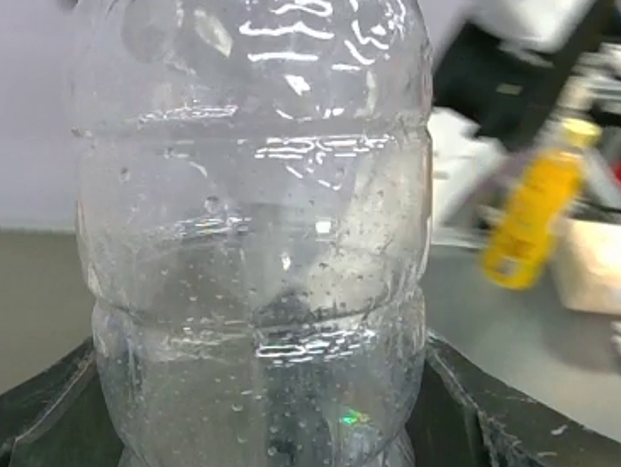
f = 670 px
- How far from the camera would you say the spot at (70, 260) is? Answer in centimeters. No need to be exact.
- 76 cm or so.
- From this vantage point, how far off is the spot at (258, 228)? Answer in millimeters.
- Looks like 94 mm.
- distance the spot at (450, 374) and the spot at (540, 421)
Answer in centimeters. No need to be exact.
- Roughly 2 cm.
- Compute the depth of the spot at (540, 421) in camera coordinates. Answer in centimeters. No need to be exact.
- About 9 cm.
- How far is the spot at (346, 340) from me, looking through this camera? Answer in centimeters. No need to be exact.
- 10 cm.
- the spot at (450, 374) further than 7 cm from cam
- Yes.
